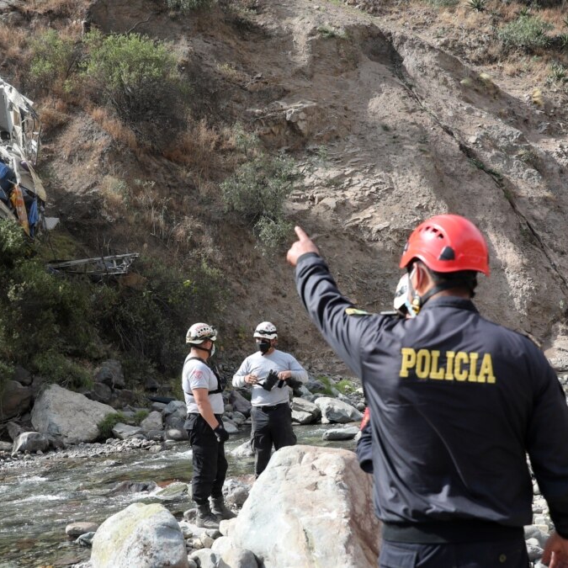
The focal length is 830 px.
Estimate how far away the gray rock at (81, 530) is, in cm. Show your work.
Endpoints: (65, 533), (96, 523)
Real span ≈ 29.5 cm
Apparent span = √((96 - 65)² + (533 - 523)²) = 33 px
Distance = focal length × real span / apparent span = 830 × 29.5 / 33 = 742.0 cm
